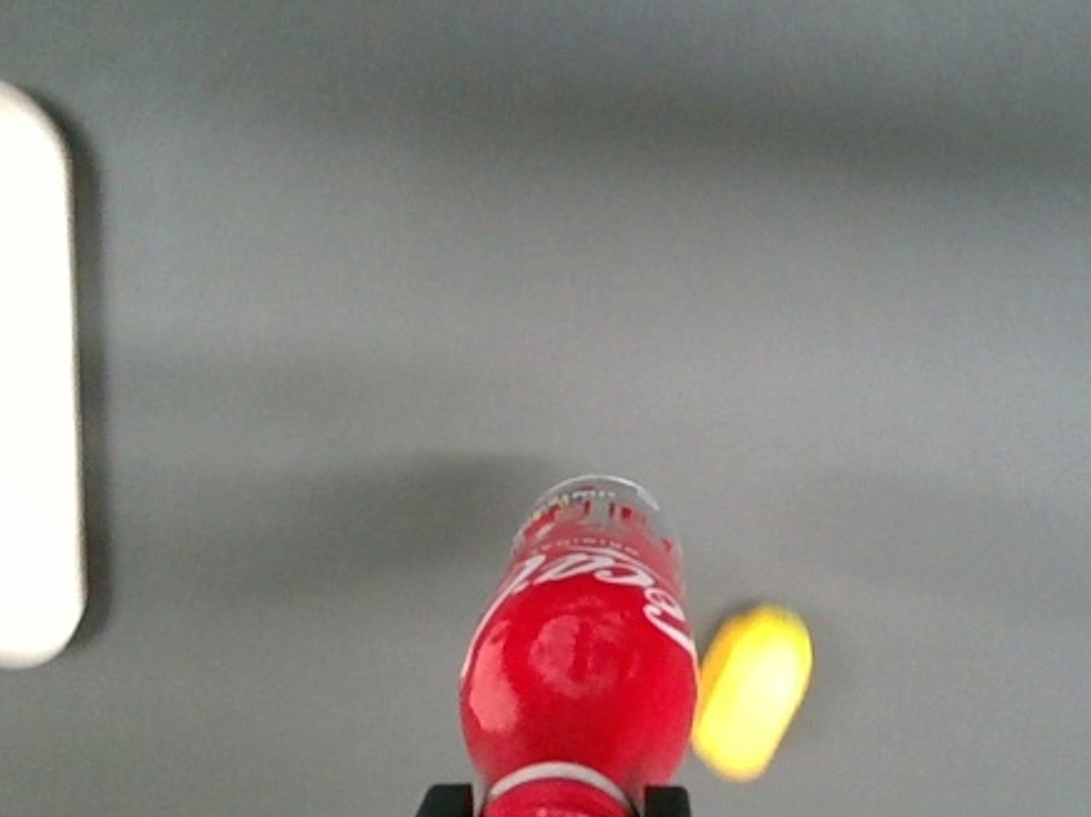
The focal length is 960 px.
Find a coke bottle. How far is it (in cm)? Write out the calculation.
Pixel: (574, 658)
Opposite edges: (464, 739), (688, 739)
Size in the image = 688 - 464 = 224 px
Real size ≈ 4.4 cm
Depth = focal length · real size / size in the image = 960 · 4.4 / 224 = 18.9 cm
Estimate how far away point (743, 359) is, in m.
0.443
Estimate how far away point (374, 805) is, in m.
0.510
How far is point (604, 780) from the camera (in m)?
0.147
